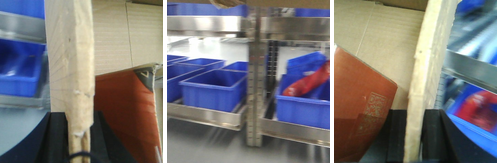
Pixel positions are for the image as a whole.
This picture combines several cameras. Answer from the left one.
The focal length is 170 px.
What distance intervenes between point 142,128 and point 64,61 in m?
0.101

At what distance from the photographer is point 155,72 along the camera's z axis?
14.5cm

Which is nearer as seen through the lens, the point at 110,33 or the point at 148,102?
the point at 148,102

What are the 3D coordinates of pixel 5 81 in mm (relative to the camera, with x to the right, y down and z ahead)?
(-387, -1, 842)

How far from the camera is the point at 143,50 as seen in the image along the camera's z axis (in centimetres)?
33.0

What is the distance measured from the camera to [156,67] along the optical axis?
0.144 metres

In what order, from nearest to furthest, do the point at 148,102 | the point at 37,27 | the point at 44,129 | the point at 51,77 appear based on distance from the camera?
the point at 44,129, the point at 148,102, the point at 51,77, the point at 37,27

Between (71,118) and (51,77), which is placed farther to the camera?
(51,77)

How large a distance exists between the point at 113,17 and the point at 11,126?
0.956m

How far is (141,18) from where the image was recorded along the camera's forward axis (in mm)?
335

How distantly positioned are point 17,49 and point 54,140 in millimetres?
1010

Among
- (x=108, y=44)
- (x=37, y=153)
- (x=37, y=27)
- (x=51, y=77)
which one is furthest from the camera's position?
(x=37, y=27)

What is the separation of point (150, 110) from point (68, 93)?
0.084m

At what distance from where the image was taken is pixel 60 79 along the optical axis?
130mm

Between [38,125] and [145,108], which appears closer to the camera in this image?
[38,125]

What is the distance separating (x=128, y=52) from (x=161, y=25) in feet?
0.325

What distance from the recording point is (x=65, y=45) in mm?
103

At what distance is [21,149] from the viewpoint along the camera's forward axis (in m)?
0.073

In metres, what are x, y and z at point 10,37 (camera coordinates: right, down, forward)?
(-0.265, -0.163, 0.609)

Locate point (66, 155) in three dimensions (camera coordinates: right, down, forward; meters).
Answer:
(-0.007, 0.035, 0.081)

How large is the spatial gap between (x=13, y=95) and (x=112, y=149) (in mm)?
920

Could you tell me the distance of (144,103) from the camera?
0.152 meters

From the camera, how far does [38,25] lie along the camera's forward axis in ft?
1.864
